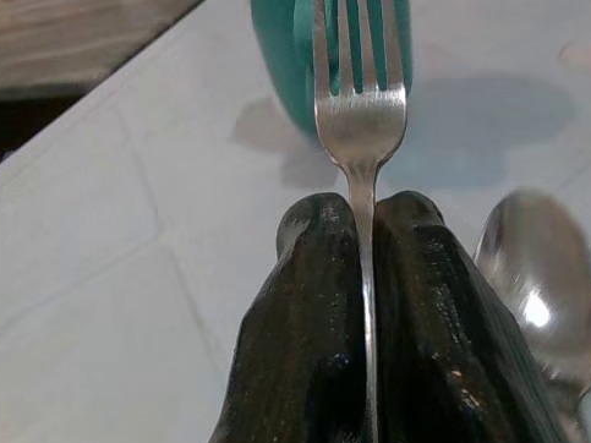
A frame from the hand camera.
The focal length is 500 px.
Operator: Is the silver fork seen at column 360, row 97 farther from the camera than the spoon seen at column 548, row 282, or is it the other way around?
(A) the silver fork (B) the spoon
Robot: B
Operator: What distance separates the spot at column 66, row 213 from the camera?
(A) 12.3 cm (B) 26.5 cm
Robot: B
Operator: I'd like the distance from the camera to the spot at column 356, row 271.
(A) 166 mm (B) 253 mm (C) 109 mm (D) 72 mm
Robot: D
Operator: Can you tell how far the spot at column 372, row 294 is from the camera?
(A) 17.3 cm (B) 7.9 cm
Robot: B
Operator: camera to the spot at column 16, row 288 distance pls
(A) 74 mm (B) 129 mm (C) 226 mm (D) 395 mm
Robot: C
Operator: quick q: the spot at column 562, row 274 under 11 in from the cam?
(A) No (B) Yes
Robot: B
